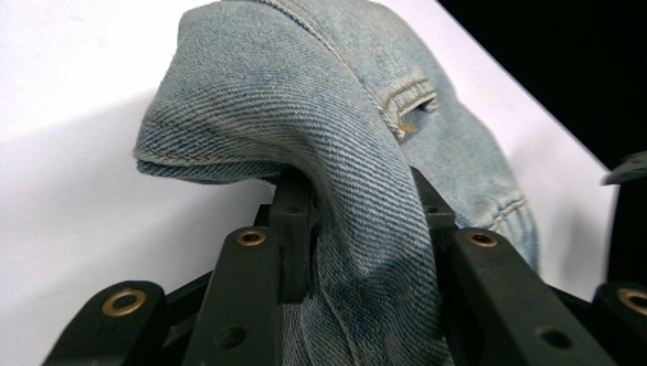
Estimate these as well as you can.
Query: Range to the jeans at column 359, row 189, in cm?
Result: 7.7
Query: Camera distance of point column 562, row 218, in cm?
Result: 31.8
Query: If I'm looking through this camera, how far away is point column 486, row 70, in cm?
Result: 40.2
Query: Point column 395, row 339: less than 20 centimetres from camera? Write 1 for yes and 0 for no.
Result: 1
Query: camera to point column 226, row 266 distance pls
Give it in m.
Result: 0.063
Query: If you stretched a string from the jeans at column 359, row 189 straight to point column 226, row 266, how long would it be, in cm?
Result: 3.3
